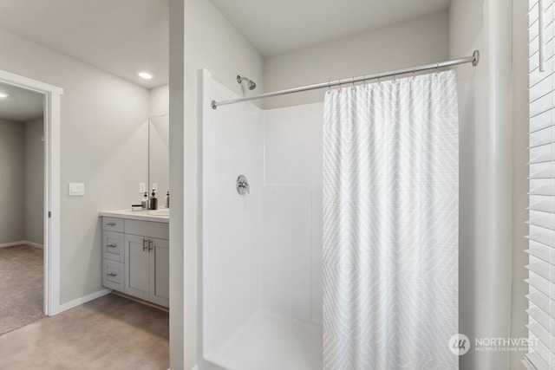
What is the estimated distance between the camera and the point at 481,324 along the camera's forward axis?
0.95 metres

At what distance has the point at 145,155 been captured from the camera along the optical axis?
3.06 meters

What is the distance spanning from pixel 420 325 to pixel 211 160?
1.42 m

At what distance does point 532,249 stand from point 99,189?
3302 millimetres

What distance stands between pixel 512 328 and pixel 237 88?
207cm

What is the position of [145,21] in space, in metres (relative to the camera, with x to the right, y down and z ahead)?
(-1.04, -1.28, 1.86)

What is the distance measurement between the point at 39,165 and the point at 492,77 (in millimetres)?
6372

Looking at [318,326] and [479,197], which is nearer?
[479,197]

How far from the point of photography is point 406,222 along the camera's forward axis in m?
1.09

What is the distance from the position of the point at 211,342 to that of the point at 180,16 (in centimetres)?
205

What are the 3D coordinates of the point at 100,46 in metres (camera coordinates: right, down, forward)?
(-1.63, -1.28, 2.18)

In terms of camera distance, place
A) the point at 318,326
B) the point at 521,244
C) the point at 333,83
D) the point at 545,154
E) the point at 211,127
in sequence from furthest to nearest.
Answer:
the point at 318,326
the point at 211,127
the point at 333,83
the point at 521,244
the point at 545,154

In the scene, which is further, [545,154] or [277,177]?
[277,177]

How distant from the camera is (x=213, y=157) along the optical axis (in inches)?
62.5

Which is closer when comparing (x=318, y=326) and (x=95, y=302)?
(x=318, y=326)

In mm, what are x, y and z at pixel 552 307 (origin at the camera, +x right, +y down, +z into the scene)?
(727, 323, 627)

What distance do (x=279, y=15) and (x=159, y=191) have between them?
2401 millimetres

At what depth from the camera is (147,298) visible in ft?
7.43

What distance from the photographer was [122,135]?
2807mm

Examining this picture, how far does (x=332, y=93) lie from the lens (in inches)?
49.2

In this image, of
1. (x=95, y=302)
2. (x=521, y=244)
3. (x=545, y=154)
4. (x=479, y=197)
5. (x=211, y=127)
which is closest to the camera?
(x=545, y=154)

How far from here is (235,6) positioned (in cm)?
167

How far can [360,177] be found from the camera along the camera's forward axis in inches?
46.0
